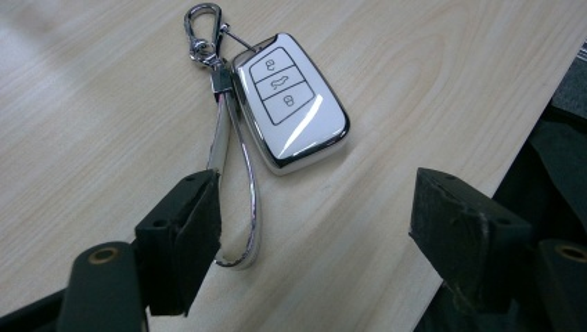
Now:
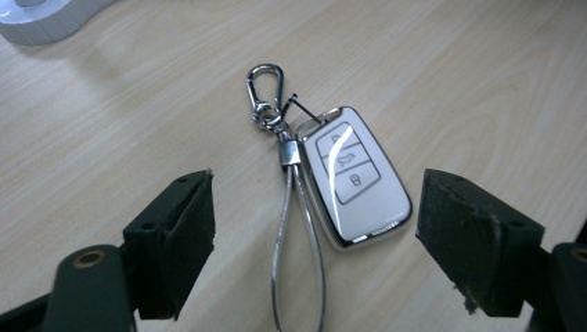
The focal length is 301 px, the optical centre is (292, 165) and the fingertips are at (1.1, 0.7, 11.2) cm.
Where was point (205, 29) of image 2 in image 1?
out of view
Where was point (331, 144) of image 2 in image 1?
[265, 69]
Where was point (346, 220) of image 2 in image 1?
[280, 140]
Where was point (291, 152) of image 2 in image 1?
[223, 80]
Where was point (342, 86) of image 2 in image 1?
[284, 19]
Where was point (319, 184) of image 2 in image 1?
[252, 108]
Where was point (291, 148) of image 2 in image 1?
[223, 76]
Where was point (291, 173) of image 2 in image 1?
[223, 100]
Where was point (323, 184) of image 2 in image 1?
[255, 108]
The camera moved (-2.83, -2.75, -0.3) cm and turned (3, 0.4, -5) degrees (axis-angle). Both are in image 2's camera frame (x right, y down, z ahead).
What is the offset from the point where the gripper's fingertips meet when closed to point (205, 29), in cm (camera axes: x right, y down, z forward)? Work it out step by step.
In image 1: out of view, so can't triangulate
Estimated depth ≈ 19.6 cm
Right of the camera = (x - centre x) × depth / focal length = (205 - 292) × 19.6 / 301 = -5.7 cm
Down from the camera = (y - centre y) × depth / focal length = (29 - 165) × 19.6 / 301 = -8.9 cm
From the fingertips = (right, down, depth) - fingertips = (-5.7, -8.9, 19.6) - (1.1, 0.7, 11.2) = (-6.8, -9.6, 8.4) cm
Between the fingers? no
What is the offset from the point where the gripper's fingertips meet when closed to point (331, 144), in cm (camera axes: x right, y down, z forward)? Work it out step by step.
In image 1: (265, 69)
Lens distortion: small
Corrected for the turn = (265, 69) rotated by (-3, -0.4, 5) degrees = (271, 84)
Shift in x = 271 - 331 = -60 px
Pixels from centre = 271 - 292 = -21 px
Depth = (focal length × move right - pixels from centre × move ahead) / shift = (301 × (-2.83) - (-21) × (-0.3)) / (-60) = (-851.83 - 6.3) / (-60) = -858.13 / (-60) = 14.3 cm
Right of the camera = (x - centre x) × depth / focal length = (331 - 292) × 14.3 / 301 = 1.9 cm
Down from the camera = (y - centre y) × depth / focal length = (144 - 165) × 14.3 / 301 = -1.0 cm
From the fingertips = (right, down, depth) - fingertips = (1.9, -1.0, 14.3) - (1.1, 0.7, 11.2) = (0.8, -1.7, 3.1) cm
Between the fingers? no
